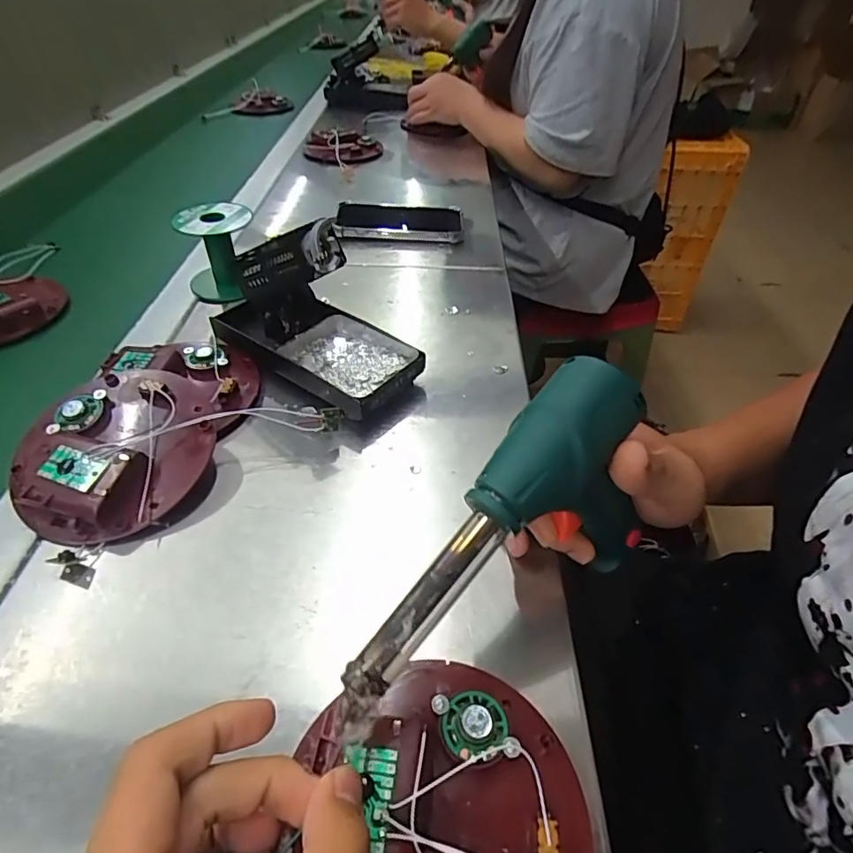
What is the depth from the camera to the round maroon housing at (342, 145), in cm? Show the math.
Opposite edges: (304, 145), (383, 150)
Real size parallel to the image plane: about 12.1 cm
Size in the image = sqrt((383 - 304)^2 + (150 - 145)^2) = 79 px
Focal length: about 520 px
Depth = focal length * real size / size in the image = 520 * 12.1 / 79 = 79.6 cm
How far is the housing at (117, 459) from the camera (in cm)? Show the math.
Opposite edges: (13, 462), (213, 462)
Real size parallel to the image plane: about 12.7 cm
Size in the image = 213 - 13 = 200 px
Depth = focal length * real size / size in the image = 520 * 12.7 / 200 = 33.0 cm
